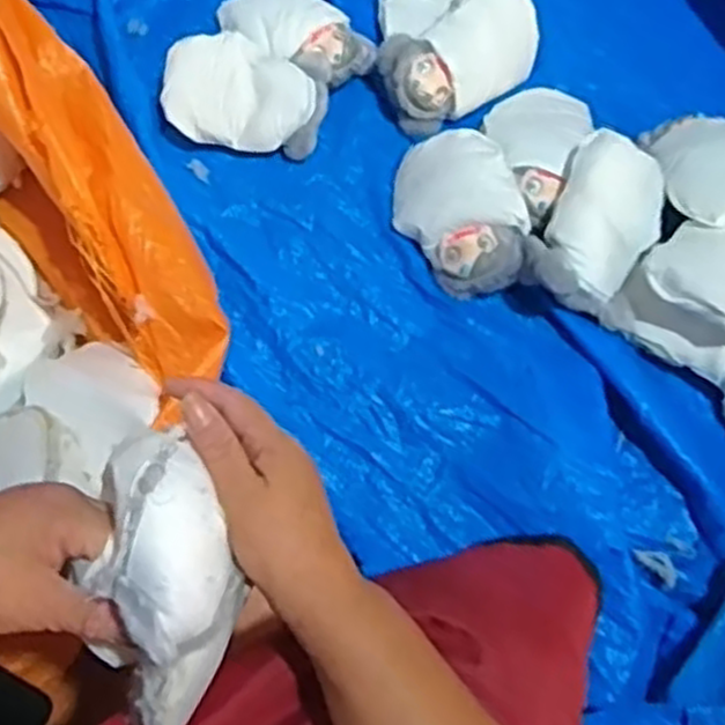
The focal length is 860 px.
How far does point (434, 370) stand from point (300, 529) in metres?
0.452

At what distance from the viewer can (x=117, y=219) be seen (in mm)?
705

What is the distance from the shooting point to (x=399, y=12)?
3.228 ft

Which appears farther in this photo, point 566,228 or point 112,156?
point 566,228

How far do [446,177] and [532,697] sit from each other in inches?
21.69

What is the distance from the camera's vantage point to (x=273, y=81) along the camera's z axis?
902 millimetres

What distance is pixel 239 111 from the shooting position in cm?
90.5

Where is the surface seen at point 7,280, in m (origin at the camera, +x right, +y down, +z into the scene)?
(-0.335, -0.078, 0.761)

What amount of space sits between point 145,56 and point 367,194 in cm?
32.2

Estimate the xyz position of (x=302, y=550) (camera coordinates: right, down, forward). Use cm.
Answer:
(-3.2, 9.1, 43.3)

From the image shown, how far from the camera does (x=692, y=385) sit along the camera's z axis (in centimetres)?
92.6

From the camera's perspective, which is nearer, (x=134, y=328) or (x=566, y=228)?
(x=134, y=328)

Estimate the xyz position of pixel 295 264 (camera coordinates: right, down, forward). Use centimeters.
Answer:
(-7.4, -10.5, 89.6)

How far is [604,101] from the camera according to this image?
3.296ft

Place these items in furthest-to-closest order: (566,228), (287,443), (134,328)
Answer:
(566,228), (134,328), (287,443)

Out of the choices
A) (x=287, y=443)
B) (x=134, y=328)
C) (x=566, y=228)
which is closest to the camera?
(x=287, y=443)

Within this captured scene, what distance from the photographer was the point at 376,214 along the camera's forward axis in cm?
94.4

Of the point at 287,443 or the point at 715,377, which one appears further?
the point at 715,377

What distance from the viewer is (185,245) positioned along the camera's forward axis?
0.714 meters

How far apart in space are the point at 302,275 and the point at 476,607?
468mm

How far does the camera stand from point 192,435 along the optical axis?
1.443ft

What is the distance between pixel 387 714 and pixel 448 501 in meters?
0.416

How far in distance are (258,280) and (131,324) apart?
0.194m
